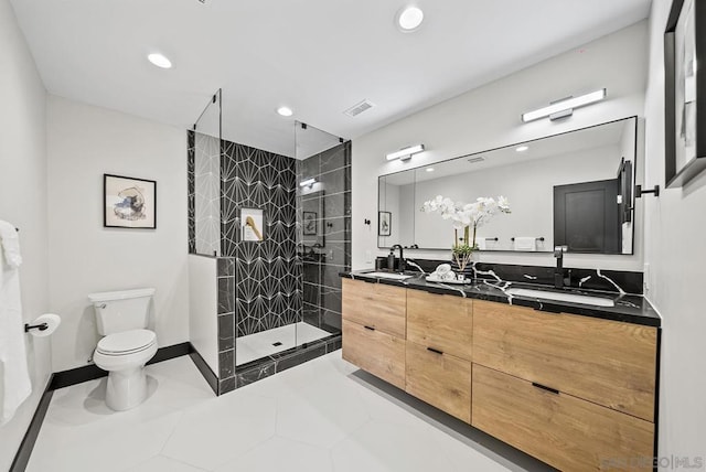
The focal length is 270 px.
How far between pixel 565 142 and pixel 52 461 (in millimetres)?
3694

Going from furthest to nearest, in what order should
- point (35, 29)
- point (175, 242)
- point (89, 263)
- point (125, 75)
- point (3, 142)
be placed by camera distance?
1. point (175, 242)
2. point (89, 263)
3. point (125, 75)
4. point (35, 29)
5. point (3, 142)

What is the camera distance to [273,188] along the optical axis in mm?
3773

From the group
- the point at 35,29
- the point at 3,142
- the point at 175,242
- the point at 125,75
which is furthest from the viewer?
the point at 175,242

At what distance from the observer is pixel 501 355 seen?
1514 millimetres

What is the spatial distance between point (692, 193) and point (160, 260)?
3.63 metres

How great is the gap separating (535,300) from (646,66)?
1.48 meters

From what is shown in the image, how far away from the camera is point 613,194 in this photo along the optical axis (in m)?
1.64

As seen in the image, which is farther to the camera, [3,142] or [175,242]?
[175,242]

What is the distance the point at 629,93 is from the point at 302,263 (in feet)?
10.7

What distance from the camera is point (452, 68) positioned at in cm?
196

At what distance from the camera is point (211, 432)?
69.7 inches

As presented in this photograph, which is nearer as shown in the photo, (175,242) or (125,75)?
(125,75)

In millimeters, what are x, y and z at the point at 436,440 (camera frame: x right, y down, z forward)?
(528, 1298, 1701)

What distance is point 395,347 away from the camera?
2076 millimetres

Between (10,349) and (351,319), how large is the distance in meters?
1.94

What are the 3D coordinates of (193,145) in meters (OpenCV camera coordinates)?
(-1.80, -1.03, 3.02)

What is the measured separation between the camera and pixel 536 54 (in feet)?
5.93

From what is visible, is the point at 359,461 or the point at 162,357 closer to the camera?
the point at 359,461

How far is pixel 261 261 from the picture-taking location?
3.65 meters

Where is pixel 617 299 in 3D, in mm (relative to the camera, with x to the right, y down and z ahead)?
(1447, 347, 1469)

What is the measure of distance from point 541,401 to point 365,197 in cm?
231

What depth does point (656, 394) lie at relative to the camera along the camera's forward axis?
3.60ft
